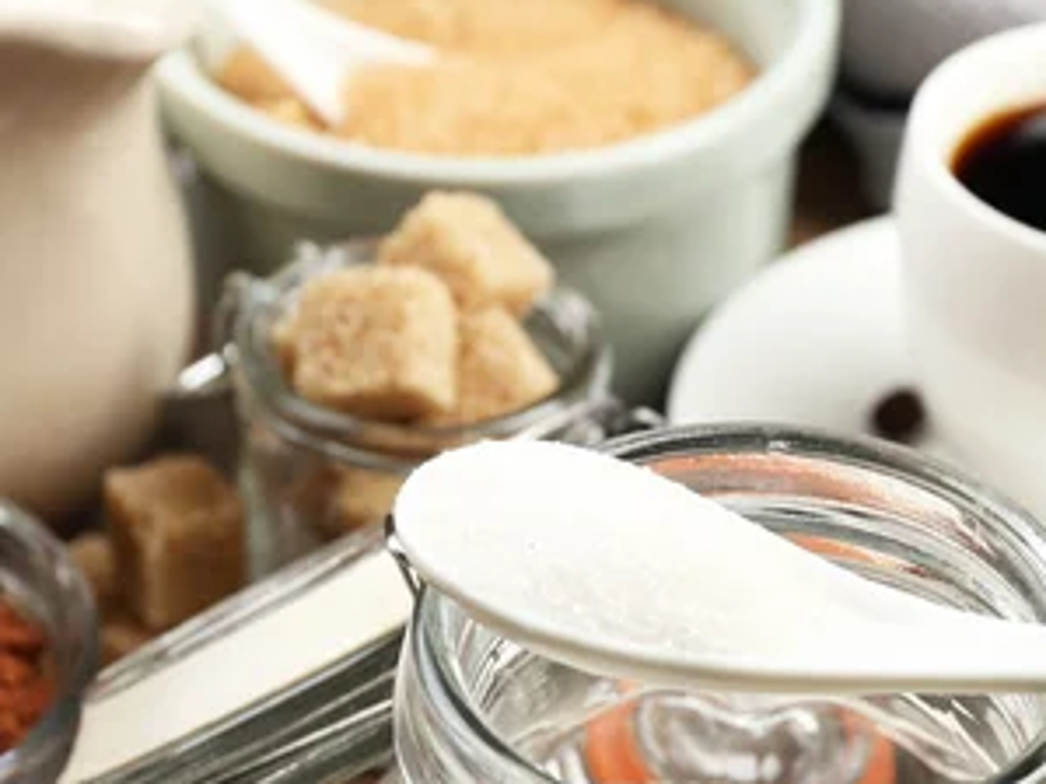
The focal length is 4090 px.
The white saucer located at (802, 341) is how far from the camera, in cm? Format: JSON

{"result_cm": 59.1}

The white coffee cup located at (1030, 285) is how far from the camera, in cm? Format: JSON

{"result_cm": 53.9}

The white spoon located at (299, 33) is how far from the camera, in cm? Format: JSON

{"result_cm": 60.4}

